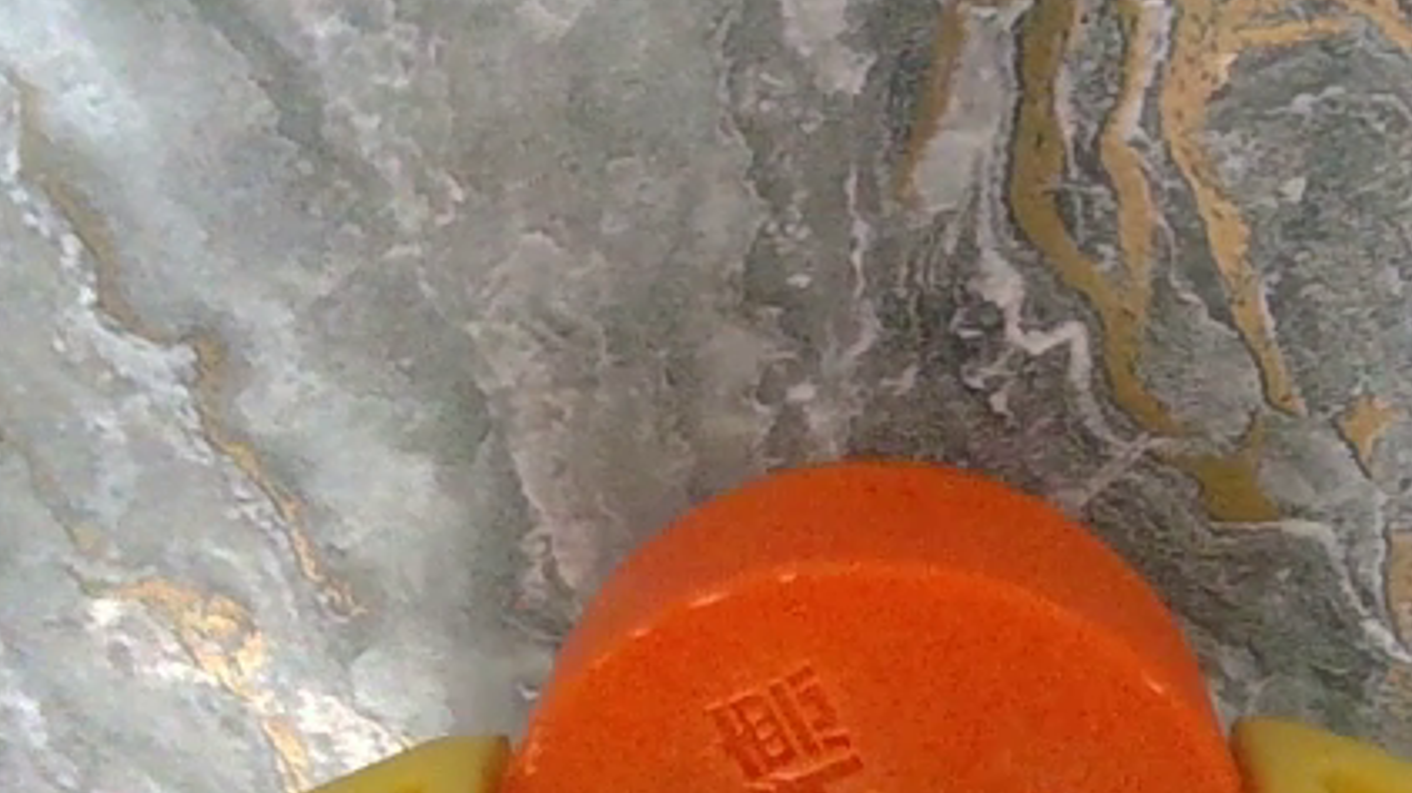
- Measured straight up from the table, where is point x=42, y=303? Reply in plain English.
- Its height is 0.000 metres.
